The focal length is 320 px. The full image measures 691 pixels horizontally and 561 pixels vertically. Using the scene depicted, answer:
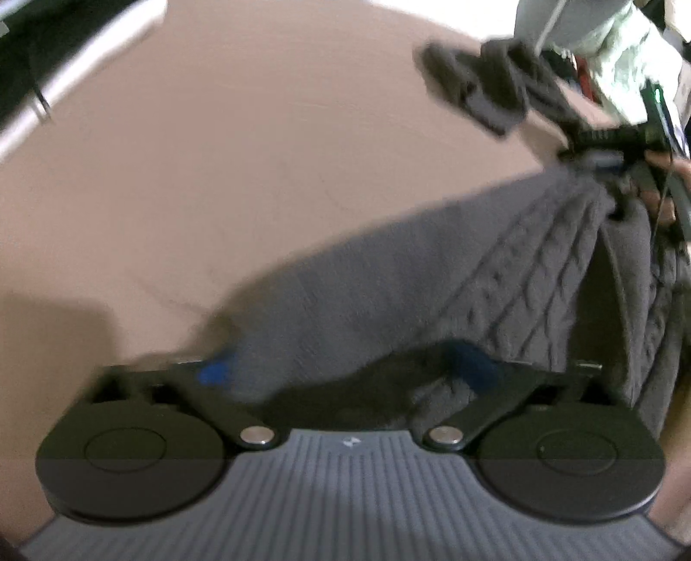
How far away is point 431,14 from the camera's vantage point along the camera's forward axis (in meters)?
0.56

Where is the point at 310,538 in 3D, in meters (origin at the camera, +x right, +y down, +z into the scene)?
(-0.006, 0.041, 0.040)

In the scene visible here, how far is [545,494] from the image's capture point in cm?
4.3

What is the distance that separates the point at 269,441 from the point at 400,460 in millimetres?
27

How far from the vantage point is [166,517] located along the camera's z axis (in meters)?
0.04

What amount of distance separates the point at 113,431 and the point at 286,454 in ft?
0.13

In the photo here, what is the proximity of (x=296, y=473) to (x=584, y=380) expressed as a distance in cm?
8.4

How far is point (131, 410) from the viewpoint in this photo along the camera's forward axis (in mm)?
61

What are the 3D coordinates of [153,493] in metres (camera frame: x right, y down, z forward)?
(-0.036, 0.039, 0.042)

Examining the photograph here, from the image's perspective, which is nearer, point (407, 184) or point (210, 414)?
point (210, 414)

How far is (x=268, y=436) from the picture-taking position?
0.06 m

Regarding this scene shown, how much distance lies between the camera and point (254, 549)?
0.04 meters

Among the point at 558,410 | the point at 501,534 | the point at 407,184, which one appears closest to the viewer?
the point at 501,534

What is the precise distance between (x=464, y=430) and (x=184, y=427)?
0.06 meters

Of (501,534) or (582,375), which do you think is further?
(582,375)

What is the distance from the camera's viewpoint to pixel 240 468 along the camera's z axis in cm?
5.2

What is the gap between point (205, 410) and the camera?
2.71 inches

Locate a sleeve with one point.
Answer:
[475,86]
